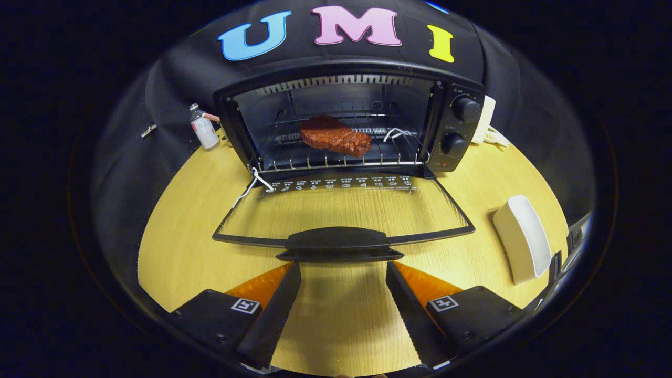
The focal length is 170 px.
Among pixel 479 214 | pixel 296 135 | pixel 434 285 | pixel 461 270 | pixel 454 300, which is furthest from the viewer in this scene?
pixel 296 135

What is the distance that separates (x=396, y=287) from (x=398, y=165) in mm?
181

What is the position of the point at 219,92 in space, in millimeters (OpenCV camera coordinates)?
(-142, -138, 122)

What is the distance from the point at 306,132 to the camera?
0.21 metres

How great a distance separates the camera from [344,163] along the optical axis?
23.4cm

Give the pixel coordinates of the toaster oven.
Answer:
(346, 123)

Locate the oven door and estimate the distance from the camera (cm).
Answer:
(346, 210), 22.6 cm

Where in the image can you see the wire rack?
[341,157]

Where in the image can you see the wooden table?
(178, 252)

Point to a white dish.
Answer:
(523, 239)

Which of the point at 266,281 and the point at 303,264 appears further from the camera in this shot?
the point at 303,264

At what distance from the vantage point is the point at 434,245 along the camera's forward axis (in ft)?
0.59

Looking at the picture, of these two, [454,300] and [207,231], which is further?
[207,231]

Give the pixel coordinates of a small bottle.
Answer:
(202, 127)

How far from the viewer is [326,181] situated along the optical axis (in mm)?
260

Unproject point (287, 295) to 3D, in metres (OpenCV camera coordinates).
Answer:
(-0.039, 0.082, 0.099)

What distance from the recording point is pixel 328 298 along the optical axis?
0.15 meters

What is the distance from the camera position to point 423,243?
18.4 centimetres

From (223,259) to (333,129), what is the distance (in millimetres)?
261

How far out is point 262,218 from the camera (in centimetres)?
23.0

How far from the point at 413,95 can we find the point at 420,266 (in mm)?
264

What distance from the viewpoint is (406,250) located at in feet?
0.60

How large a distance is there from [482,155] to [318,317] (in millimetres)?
469
